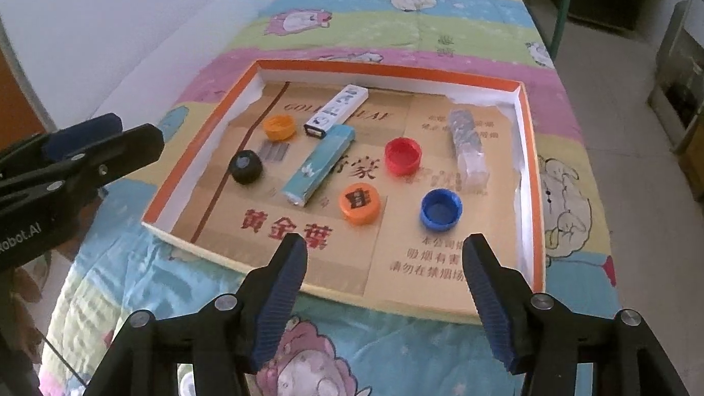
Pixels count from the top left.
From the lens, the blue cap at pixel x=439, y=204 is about 0.234 meters away.
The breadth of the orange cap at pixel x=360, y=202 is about 0.030 meters.
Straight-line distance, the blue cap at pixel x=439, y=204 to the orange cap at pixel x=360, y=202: 0.059 meters.
